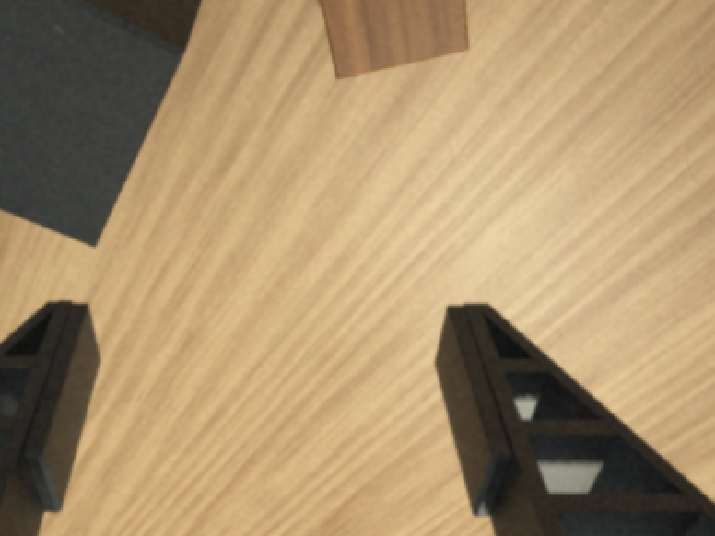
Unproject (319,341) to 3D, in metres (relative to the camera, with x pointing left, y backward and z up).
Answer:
(0.015, -0.257, -0.027)

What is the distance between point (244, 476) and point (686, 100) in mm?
226

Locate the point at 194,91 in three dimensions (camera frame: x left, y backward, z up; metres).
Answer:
(0.046, -0.190, 0.049)

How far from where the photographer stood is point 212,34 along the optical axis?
180 millimetres

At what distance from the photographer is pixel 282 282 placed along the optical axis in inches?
9.34

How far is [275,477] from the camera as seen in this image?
313 millimetres

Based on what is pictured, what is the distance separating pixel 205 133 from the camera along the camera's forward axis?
198mm

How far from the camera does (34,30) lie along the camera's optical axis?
12.3cm

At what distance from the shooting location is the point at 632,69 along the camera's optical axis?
196mm

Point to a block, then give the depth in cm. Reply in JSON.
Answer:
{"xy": [59, 61], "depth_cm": 12.7}

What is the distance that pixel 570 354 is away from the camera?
0.879 feet

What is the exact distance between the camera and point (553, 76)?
196 mm
